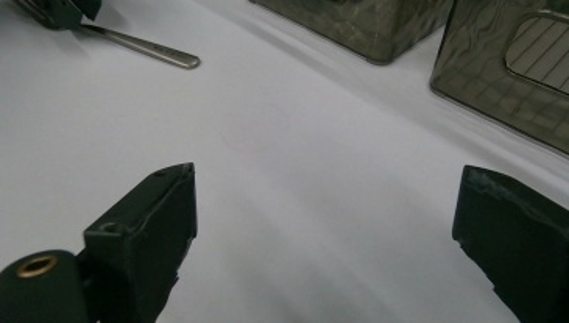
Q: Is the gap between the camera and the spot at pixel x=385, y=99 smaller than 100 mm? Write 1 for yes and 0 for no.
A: 0
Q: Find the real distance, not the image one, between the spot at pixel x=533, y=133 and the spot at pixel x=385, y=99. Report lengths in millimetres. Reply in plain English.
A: Straight line: 77 mm.
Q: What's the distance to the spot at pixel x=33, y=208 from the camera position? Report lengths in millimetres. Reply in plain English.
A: About 166 mm from the camera.
